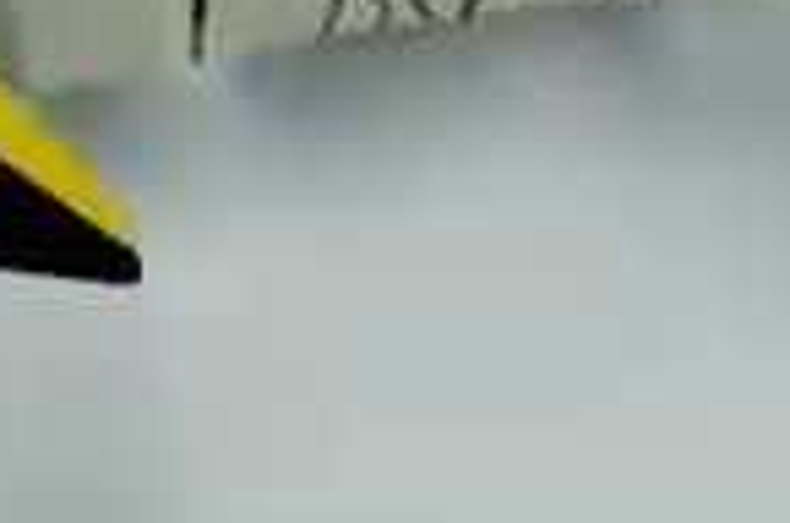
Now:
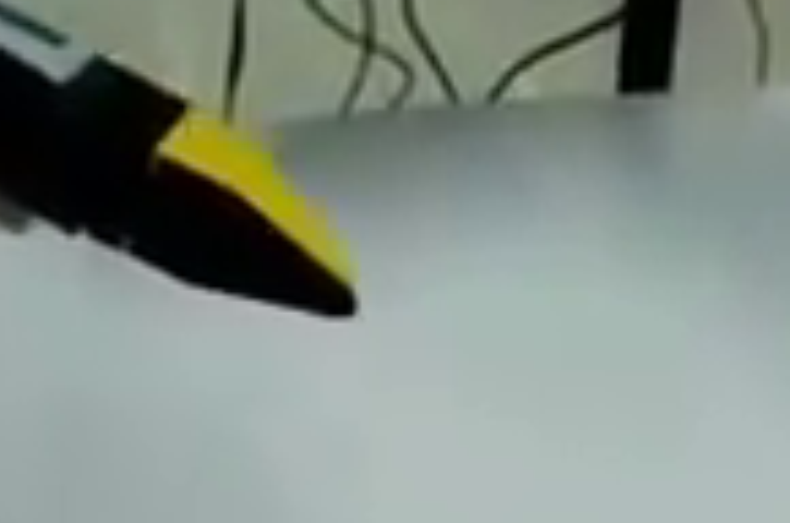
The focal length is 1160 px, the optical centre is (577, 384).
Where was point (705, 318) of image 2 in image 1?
[711, 225]
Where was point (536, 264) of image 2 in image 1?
[516, 180]
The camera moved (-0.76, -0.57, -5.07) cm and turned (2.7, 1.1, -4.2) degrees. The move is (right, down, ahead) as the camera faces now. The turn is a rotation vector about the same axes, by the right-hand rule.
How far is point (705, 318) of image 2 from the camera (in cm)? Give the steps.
Same point in image 1: (711, 225)
Lens distortion: small
With the camera's turn undone = (711, 225) rotated by (-2.7, -1.1, 4.2) degrees = (697, 290)
Disparity in y = 290 - 318 = -28 px
Pixels from centre = 290 - 384 = -94 px
Depth = (focal length * move down - pixels from centre * move ahead) / disparity = (1160 * (-0.57) - (-94) * (-5.07)) / (-28) = (-661.2 - 476.58) / (-28) = -1137.78 / (-28) = 40.6 cm
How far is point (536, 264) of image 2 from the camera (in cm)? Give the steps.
Same point in image 1: (516, 180)
Lens distortion: small
With the camera's turn undone = (516, 180) rotated by (-2.7, -1.1, 4.2) degrees = (507, 231)
Disparity in y = 231 - 264 = -33 px
Pixels from centre = 231 - 384 = -153 px
Depth = (focal length * move down - pixels from centre * move ahead) / disparity = (1160 * (-0.57) - (-153) * (-5.07)) / (-33) = (-661.2 - 775.71) / (-33) = -1436.91 / (-33) = 43.5 cm
